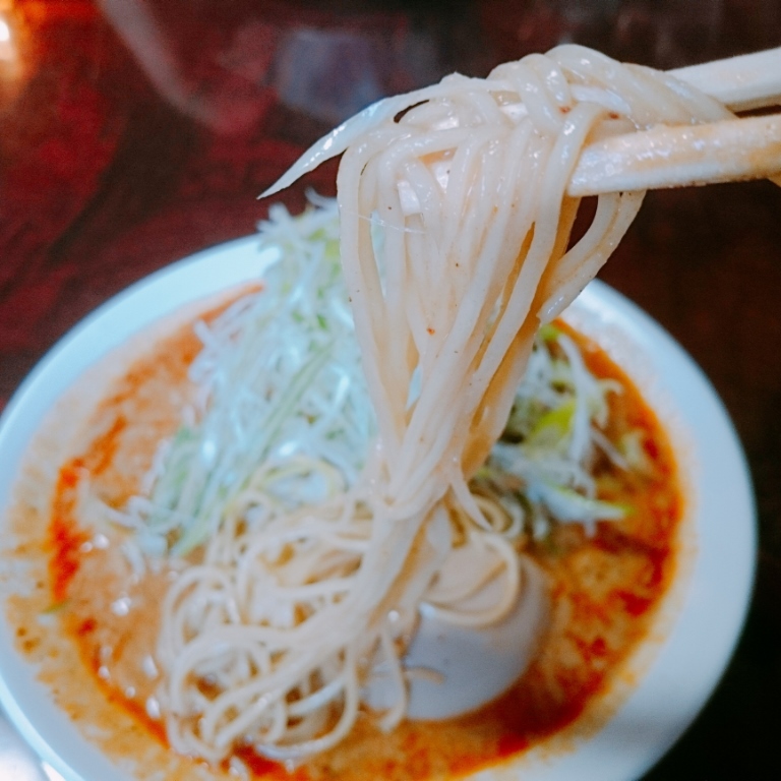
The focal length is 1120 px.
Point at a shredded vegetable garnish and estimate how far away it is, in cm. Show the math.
Location: (326, 412)
Edges: (196, 400), (623, 444)
Apparent size = √((623 - 196)² + (444 - 400)²) = 429 px
Real size ≈ 12.2 cm
Depth = focal length × real size / apparent size = 1120 × 12.2 / 429 = 31.9 cm
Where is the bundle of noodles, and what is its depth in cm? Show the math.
Location: (428, 393)
Edges: (215, 759), (571, 47)
Apparent size = √((571 - 215)² + (759 - 47)²) = 796 px
Real size ≈ 16.0 cm
Depth = focal length × real size / apparent size = 1120 × 16.0 / 796 = 22.5 cm
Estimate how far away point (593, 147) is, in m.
0.193
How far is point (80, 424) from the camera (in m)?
0.320
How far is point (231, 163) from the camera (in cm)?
41.8
